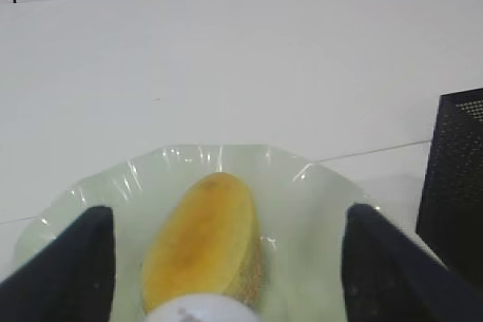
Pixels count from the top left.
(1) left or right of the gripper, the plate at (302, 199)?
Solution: Looks like right.
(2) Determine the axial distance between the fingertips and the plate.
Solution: About 20.0 cm, forward only.
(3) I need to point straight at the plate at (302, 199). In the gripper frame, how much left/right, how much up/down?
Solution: You'd move 5.1 cm right and 10.9 cm down.
